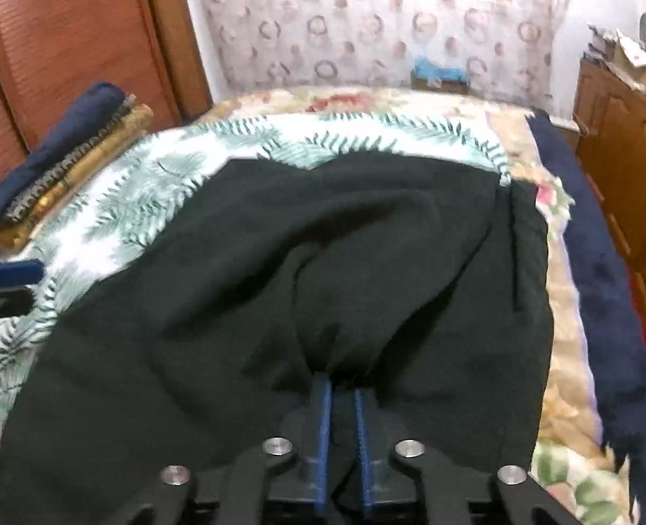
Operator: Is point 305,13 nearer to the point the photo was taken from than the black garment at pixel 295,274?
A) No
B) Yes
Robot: A)
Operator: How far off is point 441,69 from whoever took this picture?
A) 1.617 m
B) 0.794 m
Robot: A)
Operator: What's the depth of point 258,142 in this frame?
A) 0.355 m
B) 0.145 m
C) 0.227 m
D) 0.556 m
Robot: A)
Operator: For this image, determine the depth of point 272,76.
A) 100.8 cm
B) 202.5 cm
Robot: B)
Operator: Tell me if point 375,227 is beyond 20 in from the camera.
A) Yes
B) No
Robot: B)
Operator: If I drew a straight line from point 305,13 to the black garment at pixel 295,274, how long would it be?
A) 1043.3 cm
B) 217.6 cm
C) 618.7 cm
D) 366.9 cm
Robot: B)
